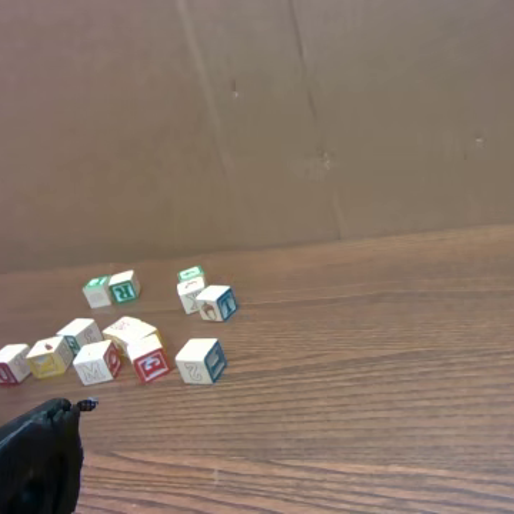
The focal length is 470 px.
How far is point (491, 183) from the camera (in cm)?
58.0
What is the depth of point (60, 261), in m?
0.840
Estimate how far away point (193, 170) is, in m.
0.673
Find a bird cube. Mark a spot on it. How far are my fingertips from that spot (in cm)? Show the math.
Where the fingertips would meet: at (321, 425), depth ≈ 9.5 cm
Bird cube: at (202, 363), depth ≈ 41.4 cm
Forward = object depth − fingertip depth = 41.4 − 9.5 = 31.9 cm
Right of the fingertips ≈ -10.8 cm
Down from the fingertips ≈ 6.2 cm
Distance = √(forward² + right² + down²) = √(31.9² + (-10.8)² + 6.2²) = 34.2 cm
